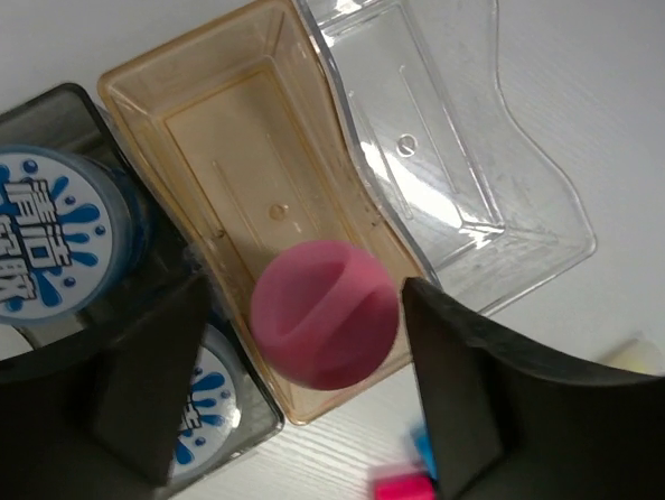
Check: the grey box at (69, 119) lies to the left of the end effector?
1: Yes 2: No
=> 1
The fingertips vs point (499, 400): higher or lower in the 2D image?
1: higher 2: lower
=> 1
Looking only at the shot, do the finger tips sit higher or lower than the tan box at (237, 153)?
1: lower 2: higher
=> 1
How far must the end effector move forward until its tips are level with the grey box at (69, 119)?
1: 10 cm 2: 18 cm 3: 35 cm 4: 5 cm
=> 4
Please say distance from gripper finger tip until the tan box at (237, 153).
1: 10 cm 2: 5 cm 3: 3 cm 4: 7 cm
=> 1
